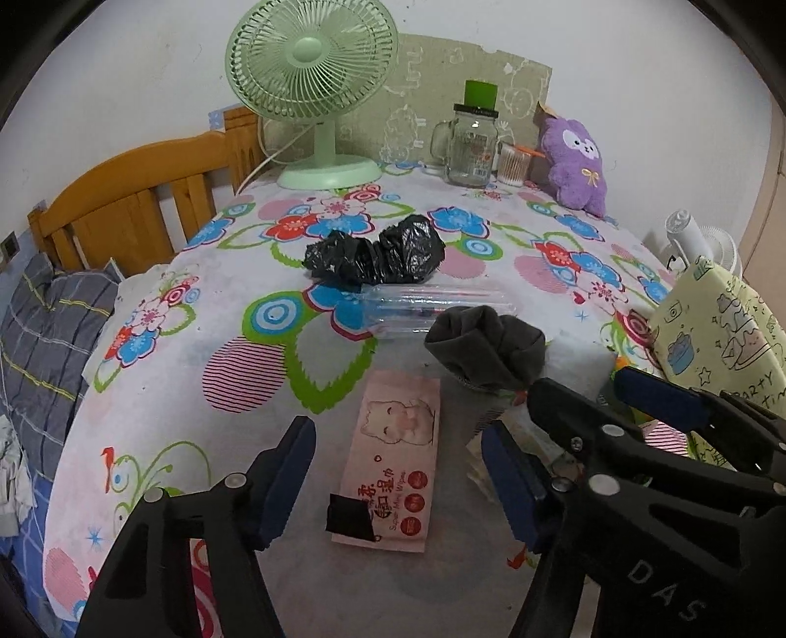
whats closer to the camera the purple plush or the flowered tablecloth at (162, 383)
the flowered tablecloth
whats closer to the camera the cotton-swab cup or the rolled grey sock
the rolled grey sock
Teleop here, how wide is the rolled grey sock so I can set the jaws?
3.7 cm
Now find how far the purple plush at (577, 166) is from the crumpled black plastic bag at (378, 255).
47.3 cm
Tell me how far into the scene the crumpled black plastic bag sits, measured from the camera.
21.7 cm
